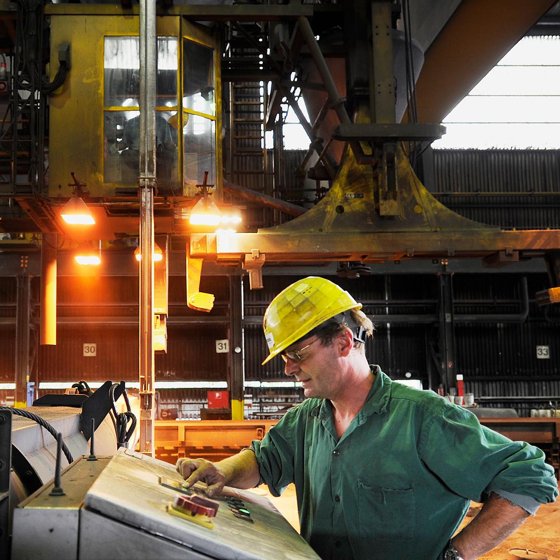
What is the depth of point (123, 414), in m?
3.518
